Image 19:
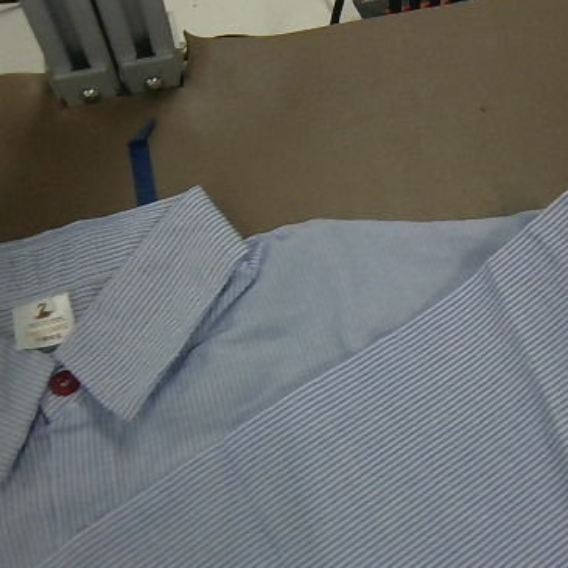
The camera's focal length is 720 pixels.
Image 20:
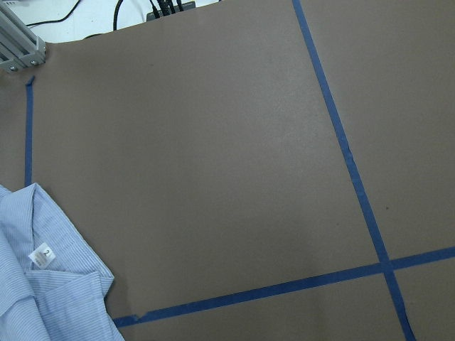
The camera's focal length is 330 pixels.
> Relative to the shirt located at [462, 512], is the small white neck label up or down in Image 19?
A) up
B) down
A
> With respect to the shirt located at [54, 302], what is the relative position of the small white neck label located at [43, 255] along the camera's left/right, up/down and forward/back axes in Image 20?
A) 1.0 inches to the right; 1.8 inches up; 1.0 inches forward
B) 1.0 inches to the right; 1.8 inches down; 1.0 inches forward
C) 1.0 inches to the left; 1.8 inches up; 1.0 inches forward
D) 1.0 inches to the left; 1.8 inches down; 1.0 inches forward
C
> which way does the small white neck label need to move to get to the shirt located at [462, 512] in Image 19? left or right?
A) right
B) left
A
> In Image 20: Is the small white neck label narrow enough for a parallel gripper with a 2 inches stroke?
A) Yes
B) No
A
